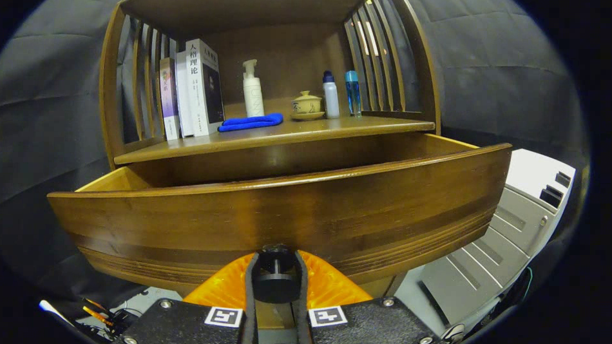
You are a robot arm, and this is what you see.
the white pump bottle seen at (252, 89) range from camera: 45 centimetres
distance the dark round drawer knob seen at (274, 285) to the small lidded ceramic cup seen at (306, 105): 44 centimetres
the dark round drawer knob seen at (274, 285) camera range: 12 centimetres
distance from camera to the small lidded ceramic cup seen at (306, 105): 47 centimetres
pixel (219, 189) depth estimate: 14 centimetres
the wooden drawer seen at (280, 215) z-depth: 15 centimetres
